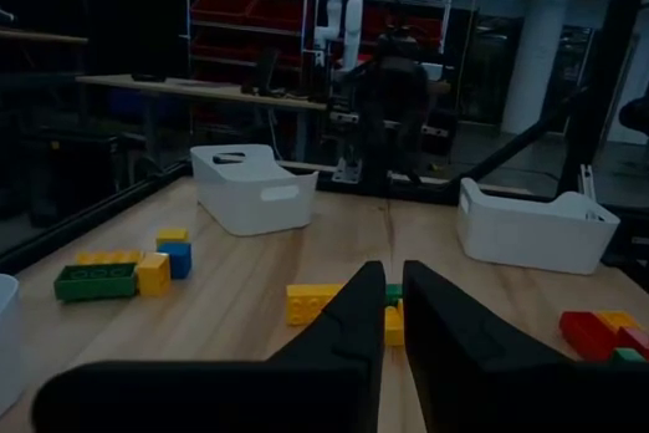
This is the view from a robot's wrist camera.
Packing a shelf left to right in the order shown in the photo, does the red block @ [588, 335] go in before or after the blue cube @ [177, 250]? after
To bring the green block @ [86, 283] toward the red block @ [588, 335], should the gripper drag it rightward in the image? yes
If I push the blue cube @ [177, 250] from its right side, will it move toward the centre or away from the centre of the photo? away from the centre
